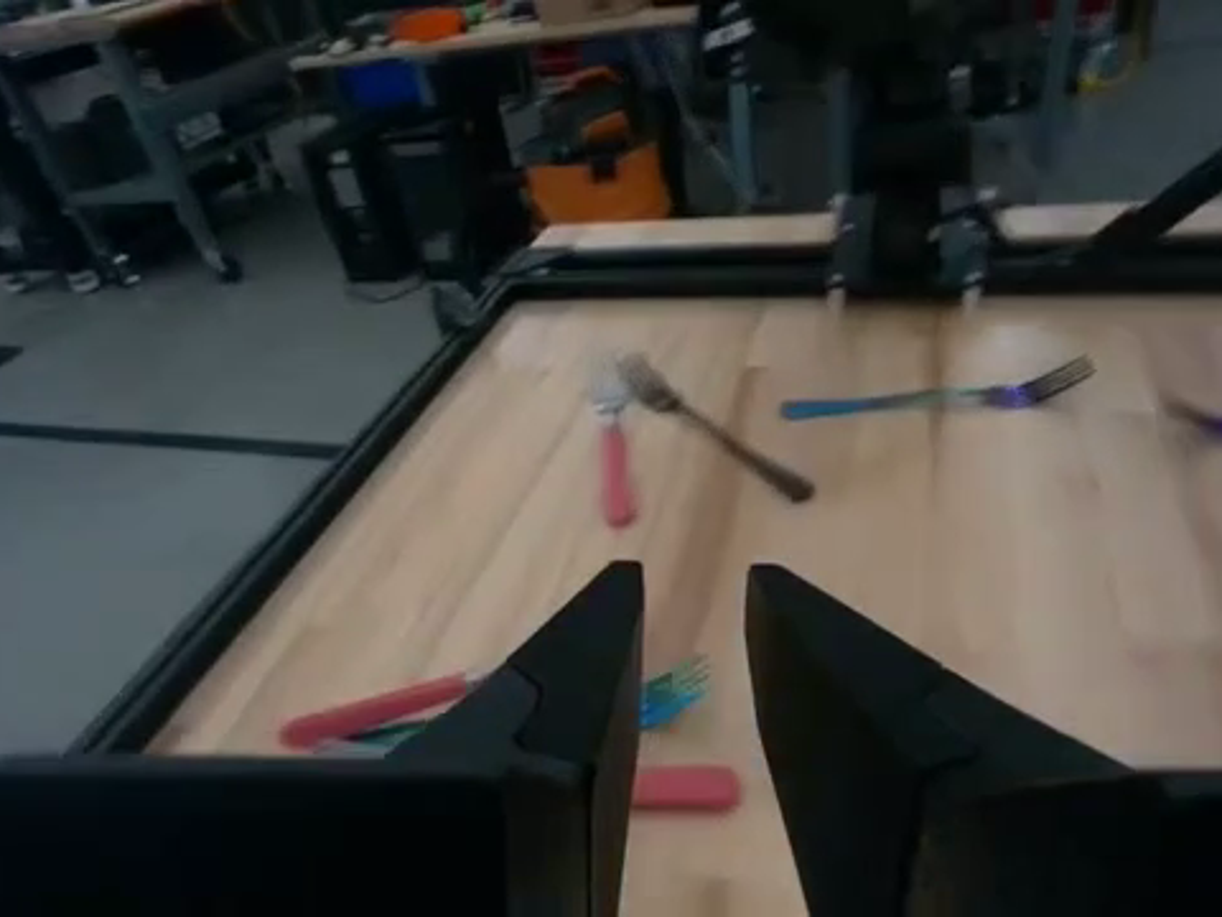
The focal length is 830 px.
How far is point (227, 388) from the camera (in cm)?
267.3
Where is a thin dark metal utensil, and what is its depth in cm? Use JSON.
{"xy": [655, 393], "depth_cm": 62.9}
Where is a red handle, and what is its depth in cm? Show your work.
Location: (342, 722)
Edge pixels: (280, 740), (470, 681)
Span in the image = √((470 - 280)² + (740 - 681)²) = 199 px
Physical span ≈ 9.6 cm
Distance = focal length · physical span / span in the image = 830 · 9.6 / 199 = 40.0 cm
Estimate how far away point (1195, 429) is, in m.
0.507
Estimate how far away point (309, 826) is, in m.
0.034
